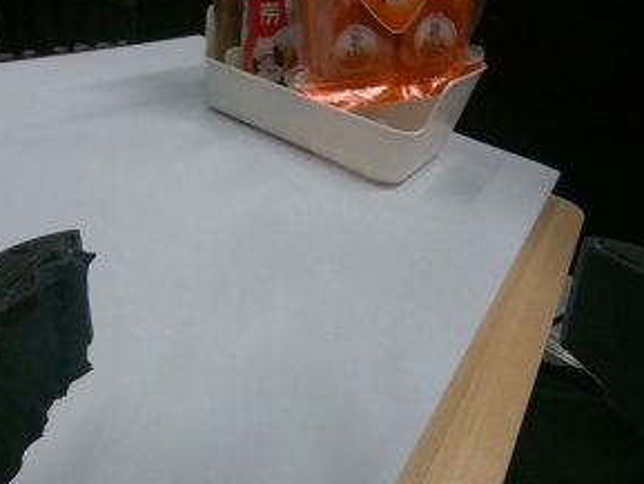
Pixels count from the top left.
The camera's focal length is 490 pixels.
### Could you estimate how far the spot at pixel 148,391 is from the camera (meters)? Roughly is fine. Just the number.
0.20

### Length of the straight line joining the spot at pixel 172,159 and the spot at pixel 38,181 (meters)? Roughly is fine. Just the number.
0.10

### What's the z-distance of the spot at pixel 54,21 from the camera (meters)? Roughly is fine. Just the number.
2.18

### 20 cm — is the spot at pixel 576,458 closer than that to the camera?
no

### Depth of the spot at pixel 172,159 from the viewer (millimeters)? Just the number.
373

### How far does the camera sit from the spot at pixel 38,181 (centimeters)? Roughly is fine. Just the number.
31

